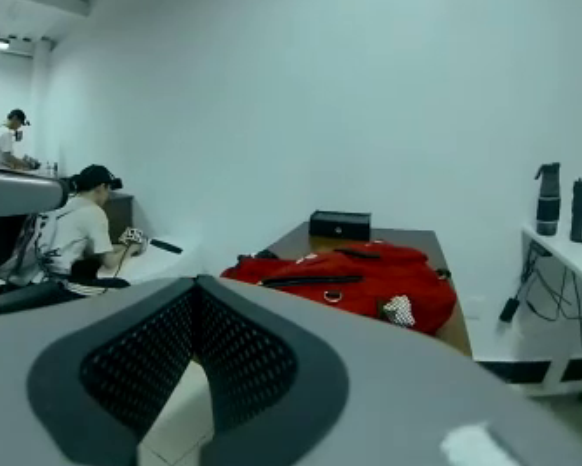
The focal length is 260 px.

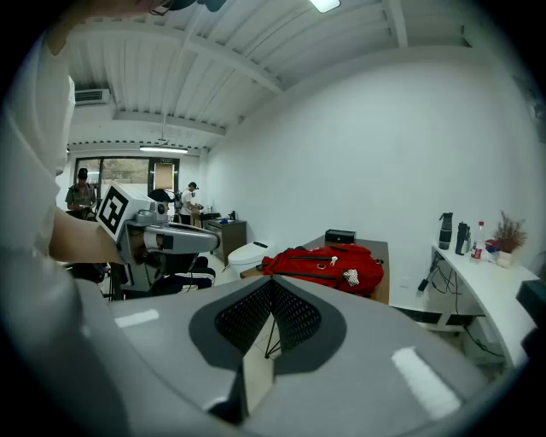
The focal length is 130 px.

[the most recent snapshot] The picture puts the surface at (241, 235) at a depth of 2.27 m.
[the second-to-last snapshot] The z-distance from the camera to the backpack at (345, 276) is 0.53 m.
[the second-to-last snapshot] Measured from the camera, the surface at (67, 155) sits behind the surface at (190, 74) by 0.82 m.
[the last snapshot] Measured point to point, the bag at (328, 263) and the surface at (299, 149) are 1.34 m apart.
